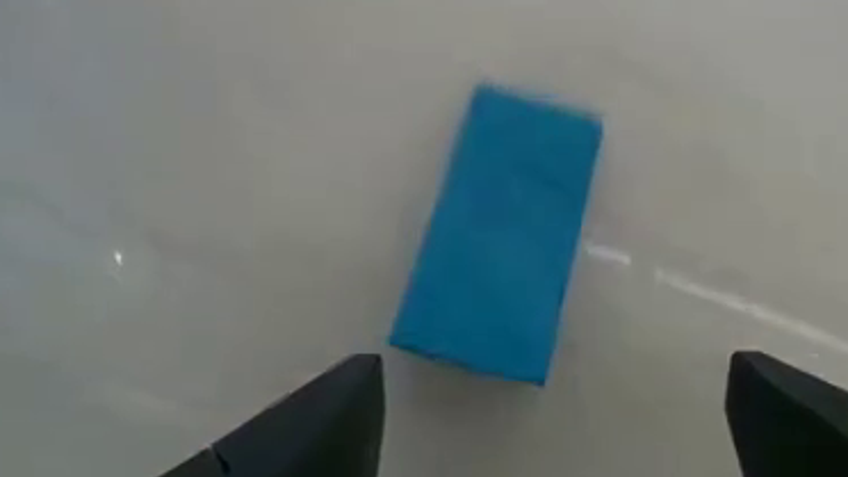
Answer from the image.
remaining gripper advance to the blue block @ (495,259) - 4.5 cm
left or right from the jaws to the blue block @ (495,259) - left
